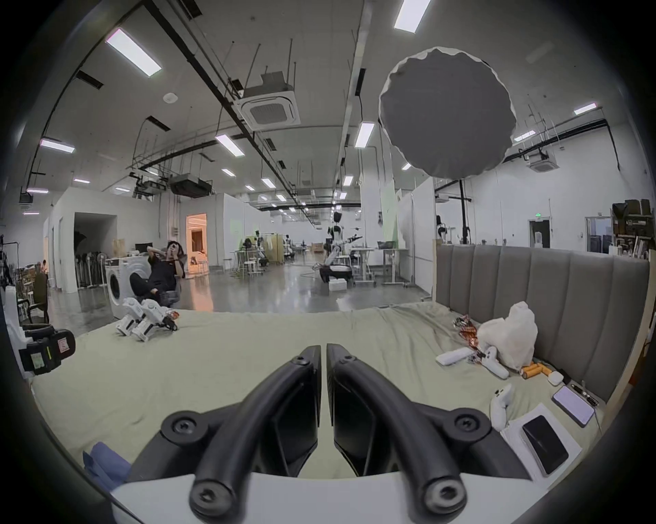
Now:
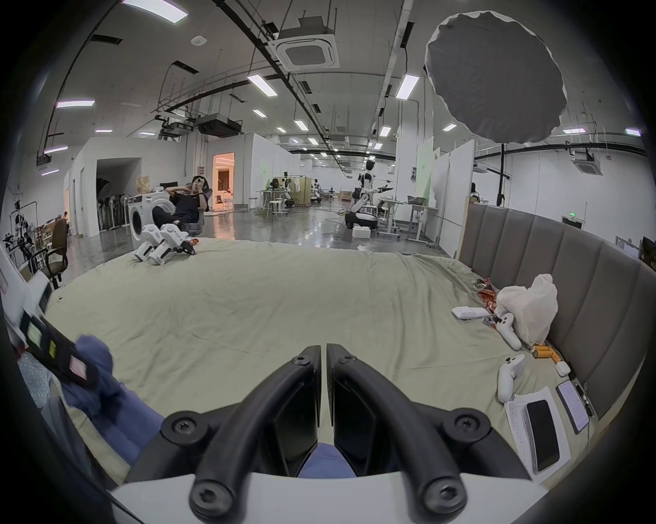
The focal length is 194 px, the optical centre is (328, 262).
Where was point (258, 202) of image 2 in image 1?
[233, 263]
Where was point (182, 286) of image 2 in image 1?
[171, 367]
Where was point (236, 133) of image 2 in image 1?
[207, 193]
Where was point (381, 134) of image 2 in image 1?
[345, 183]
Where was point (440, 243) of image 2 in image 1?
[416, 281]
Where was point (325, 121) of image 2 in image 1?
[291, 177]
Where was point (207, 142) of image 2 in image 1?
[180, 202]
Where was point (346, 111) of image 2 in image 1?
[309, 165]
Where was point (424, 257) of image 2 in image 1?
[401, 306]
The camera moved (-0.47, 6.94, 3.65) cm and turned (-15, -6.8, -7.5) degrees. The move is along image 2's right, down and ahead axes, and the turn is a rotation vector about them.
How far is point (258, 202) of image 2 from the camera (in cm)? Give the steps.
Match in image 1: (233, 263)
Lens distortion: too large to triangulate
Depth ≈ 644.9 cm
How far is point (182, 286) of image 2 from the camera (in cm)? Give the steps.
Match in image 1: (171, 367)
Lens distortion: too large to triangulate
Depth ≈ 54.1 cm
